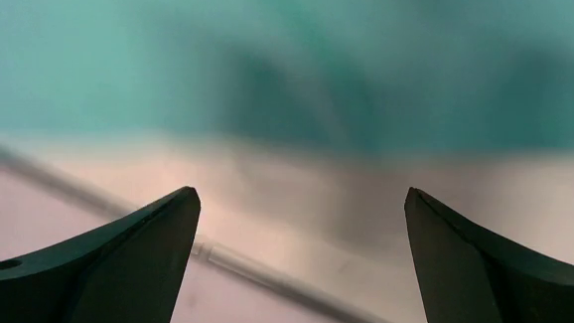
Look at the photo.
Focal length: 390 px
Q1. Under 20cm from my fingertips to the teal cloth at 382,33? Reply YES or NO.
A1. YES.

